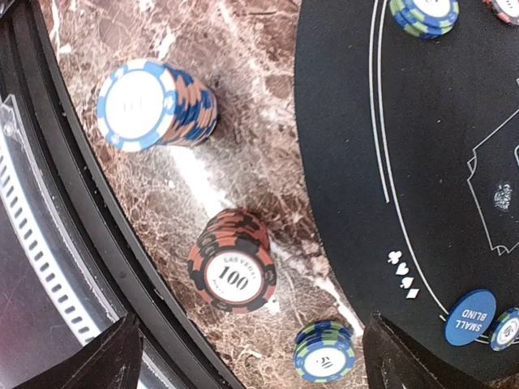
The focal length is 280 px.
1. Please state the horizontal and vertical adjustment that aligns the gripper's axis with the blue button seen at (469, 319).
16.0 centimetres to the right, 6.0 centimetres down
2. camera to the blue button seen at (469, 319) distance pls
14.8 centimetres
